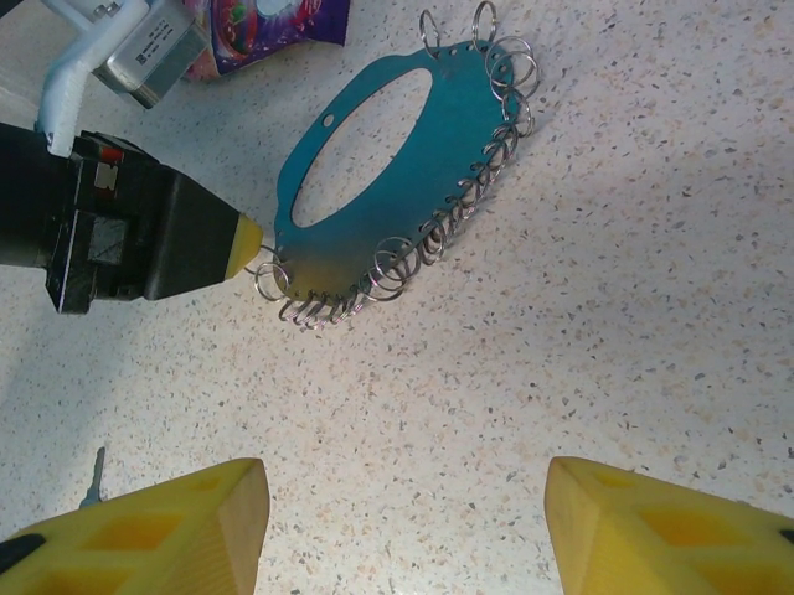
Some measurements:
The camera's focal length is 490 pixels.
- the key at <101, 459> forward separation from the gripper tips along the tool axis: 0.18 m
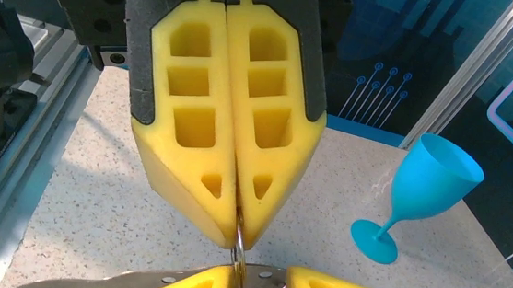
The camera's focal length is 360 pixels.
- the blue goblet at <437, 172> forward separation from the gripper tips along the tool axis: 0.27 m
